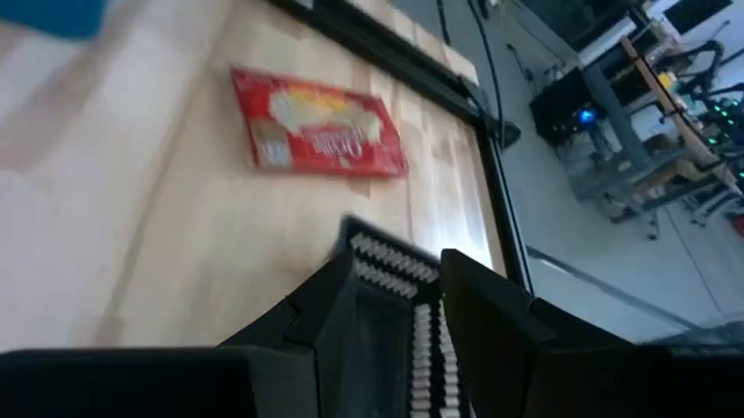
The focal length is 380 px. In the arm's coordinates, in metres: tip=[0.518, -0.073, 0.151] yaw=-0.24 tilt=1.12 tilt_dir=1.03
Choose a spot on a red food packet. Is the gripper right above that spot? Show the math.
Red food packet: pixel (316, 137)
Where the gripper would land: (240, 386)
Error right in the image: about 0.015 m
Error up in the image: about 0.195 m
Image right, in the arm's axes = (cos(yaw), sin(yaw)) = (cos(-0.24), sin(-0.24)) = (0.971, -0.238)
Image up, in the arm's axes = (-sin(yaw), cos(yaw)) = (0.238, 0.971)
Move = error right * image right + error up * image up = 0.015 * (0.971, -0.238) + 0.195 * (0.238, 0.971) = (0.061, 0.186) m
Goal = tip + move = (0.518, -0.073) + (0.061, 0.186) = (0.579, 0.113) m
Distance to move = sqrt(0.061^2 + 0.186^2) = 0.196 m
Lined up (within 0.02 m)? 0.196 >= 0.02, so no
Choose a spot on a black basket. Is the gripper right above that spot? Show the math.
Black basket: pixel (384, 267)
Where the gripper would land: (240, 386)
Error right in the image: about 0.077 m
Error up in the image: about 0.086 m
Image right, in the arm's axes = (cos(yaw), sin(yaw)) = (cos(-0.24), sin(-0.24)) = (0.971, -0.238)
Image up, in the arm's axes = (-sin(yaw), cos(yaw)) = (0.238, 0.971)
Move = error right * image right + error up * image up = 0.077 * (0.971, -0.238) + 0.086 * (0.238, 0.971) = (0.095, 0.065) m
Goal = tip + move = (0.518, -0.073) + (0.095, 0.065) = (0.613, -0.008) m
Distance to move = sqrt(0.095^2 + 0.065^2) = 0.115 m
Lined up (within 0.02 m)? 0.115 >= 0.02, so no
